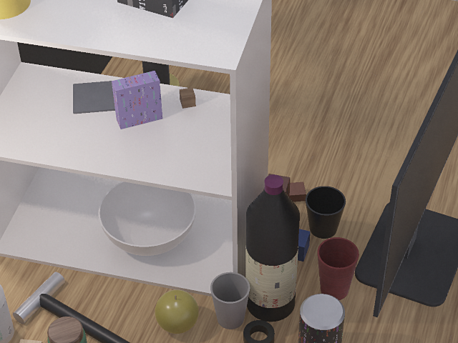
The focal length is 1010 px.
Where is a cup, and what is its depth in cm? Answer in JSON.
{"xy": [339, 259], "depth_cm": 181.2}
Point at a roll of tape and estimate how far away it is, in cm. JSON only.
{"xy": [258, 327], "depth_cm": 175.9}
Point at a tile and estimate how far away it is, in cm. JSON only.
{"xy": [93, 97], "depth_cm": 179.2}
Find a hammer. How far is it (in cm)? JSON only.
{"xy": [61, 310], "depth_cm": 177.5}
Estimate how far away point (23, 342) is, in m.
1.713
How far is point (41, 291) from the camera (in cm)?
180.4
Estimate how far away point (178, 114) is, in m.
1.763
